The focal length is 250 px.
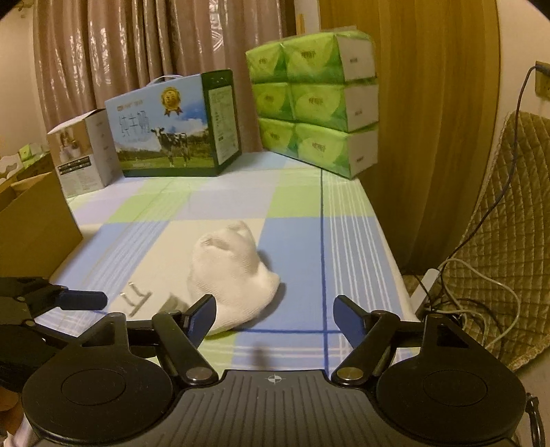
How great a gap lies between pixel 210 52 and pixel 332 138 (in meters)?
1.113

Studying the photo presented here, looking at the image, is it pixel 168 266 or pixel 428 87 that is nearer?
pixel 168 266

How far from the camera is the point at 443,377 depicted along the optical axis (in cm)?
4.8

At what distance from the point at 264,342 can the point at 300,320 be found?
3.7 centimetres

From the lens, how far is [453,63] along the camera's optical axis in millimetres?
393

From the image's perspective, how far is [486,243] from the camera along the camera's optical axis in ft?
1.602

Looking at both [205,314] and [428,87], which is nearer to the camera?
[205,314]

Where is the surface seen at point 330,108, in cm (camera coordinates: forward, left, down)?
(37.6, -9.3, -21.1)

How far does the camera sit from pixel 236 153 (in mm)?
543

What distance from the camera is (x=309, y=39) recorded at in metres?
0.316

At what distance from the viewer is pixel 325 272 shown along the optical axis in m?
0.262

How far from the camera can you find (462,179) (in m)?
0.580

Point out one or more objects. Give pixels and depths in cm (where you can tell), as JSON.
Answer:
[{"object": "white sock", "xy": [233, 275], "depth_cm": 22.3}, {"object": "cardboard box", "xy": [34, 220]}]

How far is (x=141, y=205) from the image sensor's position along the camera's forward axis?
42.2 centimetres

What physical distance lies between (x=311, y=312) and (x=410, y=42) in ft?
1.932

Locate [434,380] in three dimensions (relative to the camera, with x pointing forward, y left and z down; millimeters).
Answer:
(48, -40, 36)

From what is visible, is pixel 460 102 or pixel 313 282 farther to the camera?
pixel 460 102

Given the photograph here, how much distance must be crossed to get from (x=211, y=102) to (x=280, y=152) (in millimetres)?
193
